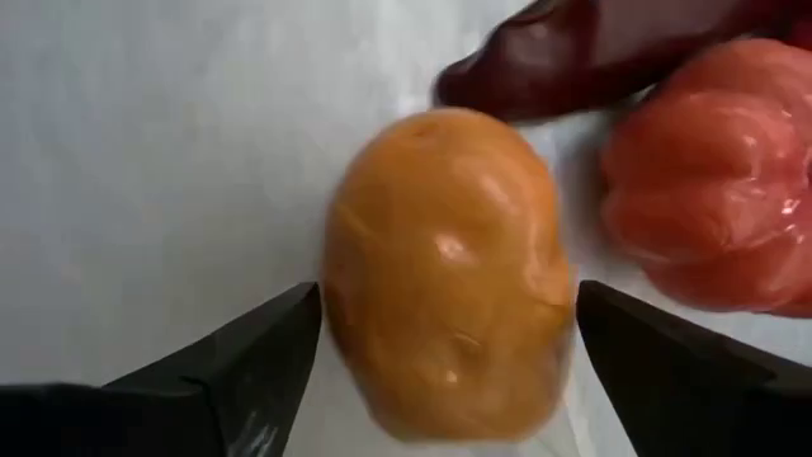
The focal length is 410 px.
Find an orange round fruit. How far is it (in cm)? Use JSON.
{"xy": [444, 272], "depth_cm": 9.0}
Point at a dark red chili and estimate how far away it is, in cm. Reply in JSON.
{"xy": [596, 57], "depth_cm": 12.3}
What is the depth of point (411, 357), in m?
0.09
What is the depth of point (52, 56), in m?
0.14
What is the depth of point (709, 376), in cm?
6.4
